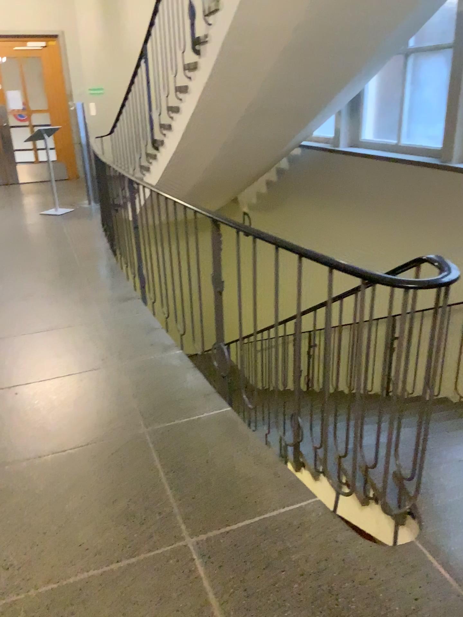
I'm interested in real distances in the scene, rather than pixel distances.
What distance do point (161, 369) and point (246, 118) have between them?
2606 millimetres

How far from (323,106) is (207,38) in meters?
1.36

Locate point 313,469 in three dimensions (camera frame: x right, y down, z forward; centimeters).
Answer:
(45, 92, 279)

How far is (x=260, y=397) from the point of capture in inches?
141

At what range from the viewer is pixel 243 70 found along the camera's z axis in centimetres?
379

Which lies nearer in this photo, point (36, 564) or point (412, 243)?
point (36, 564)

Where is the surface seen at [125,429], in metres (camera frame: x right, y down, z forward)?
(-0.48, 0.58, 2.33)

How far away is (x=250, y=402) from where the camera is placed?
3639 millimetres

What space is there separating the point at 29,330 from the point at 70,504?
69.4 inches

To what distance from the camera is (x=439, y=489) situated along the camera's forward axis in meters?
1.79

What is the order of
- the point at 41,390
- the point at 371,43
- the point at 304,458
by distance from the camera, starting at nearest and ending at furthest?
the point at 41,390, the point at 304,458, the point at 371,43

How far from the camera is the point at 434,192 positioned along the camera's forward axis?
13.9 ft

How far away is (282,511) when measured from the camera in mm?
1823

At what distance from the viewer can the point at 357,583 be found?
155cm

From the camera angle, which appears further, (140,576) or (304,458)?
(304,458)

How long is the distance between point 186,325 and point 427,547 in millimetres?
1600

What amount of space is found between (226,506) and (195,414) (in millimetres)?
611

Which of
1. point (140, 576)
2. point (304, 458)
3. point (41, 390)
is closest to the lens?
point (140, 576)

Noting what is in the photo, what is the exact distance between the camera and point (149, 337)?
3215mm

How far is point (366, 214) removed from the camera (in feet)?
16.4

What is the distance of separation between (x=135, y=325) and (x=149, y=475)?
1.50m

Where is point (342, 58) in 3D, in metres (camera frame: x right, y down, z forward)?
(0.82, -1.80, 3.77)
